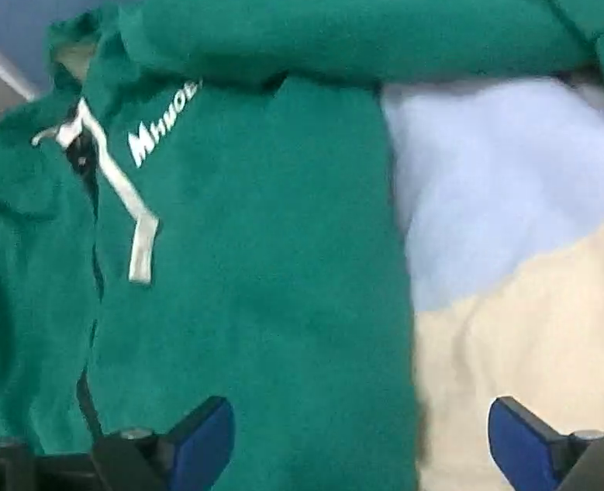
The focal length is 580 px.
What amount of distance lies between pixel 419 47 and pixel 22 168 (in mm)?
449

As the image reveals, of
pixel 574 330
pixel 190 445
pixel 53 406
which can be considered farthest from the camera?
pixel 53 406

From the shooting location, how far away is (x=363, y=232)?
270mm

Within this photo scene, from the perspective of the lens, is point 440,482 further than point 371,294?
No

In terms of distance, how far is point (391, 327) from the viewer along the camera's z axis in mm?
244

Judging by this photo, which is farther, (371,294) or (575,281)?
(371,294)

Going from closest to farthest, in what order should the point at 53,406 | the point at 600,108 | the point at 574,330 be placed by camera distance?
the point at 574,330
the point at 600,108
the point at 53,406

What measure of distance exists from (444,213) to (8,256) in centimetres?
44.4

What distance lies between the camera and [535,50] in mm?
251

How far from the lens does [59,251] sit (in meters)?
0.495

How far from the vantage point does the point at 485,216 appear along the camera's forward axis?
0.252 metres

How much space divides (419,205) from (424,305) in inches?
2.12

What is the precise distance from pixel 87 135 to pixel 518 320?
46.2cm

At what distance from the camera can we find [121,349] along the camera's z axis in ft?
1.054

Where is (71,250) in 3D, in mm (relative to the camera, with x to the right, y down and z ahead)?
(-207, 3, 485)

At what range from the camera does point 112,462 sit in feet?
0.268

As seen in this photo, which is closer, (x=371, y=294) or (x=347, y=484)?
(x=347, y=484)

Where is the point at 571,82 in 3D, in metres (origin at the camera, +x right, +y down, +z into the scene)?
(0.133, -0.084, 0.258)

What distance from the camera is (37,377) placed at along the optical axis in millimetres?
422

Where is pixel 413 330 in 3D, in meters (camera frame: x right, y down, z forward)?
(0.049, 0.037, 0.247)

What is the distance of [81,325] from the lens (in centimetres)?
43.2

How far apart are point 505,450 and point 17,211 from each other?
54.9cm

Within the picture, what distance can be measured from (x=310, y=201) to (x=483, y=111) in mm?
100
